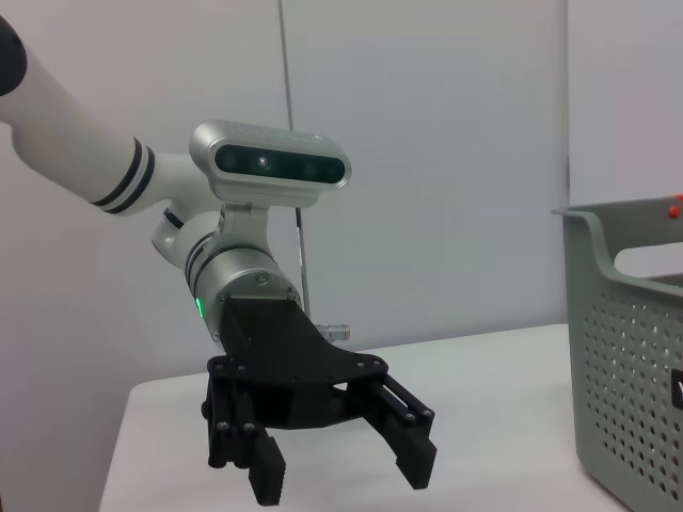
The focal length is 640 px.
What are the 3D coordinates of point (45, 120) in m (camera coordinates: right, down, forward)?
(-0.195, -0.089, 0.421)

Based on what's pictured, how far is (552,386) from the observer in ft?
2.207

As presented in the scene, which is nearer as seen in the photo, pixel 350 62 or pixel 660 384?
pixel 660 384

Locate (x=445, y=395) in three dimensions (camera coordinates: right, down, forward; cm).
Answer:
(10.1, 14.1, 66.9)

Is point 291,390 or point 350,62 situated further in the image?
point 350,62

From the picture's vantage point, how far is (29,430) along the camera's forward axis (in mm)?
807

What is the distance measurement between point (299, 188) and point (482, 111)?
1.666 ft

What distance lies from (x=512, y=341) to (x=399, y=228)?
208 millimetres

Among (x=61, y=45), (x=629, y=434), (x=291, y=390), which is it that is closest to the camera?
(x=291, y=390)

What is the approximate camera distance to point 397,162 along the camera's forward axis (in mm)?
848

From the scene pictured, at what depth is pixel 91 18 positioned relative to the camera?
0.763m

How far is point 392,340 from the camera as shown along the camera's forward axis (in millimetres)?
882

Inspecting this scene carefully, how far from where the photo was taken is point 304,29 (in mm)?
807

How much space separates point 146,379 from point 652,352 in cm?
63.3

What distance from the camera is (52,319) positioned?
0.791 metres

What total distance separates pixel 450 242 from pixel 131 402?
0.447m

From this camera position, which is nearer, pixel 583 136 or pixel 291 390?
pixel 291 390

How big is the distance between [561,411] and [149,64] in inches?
23.71

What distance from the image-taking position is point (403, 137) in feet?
2.768

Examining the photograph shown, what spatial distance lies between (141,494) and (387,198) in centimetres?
48.2

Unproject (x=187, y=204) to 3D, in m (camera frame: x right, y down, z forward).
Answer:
(-0.129, -0.043, 0.519)

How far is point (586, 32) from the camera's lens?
0.827m

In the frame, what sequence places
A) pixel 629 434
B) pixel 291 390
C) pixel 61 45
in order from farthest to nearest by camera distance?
pixel 61 45
pixel 629 434
pixel 291 390
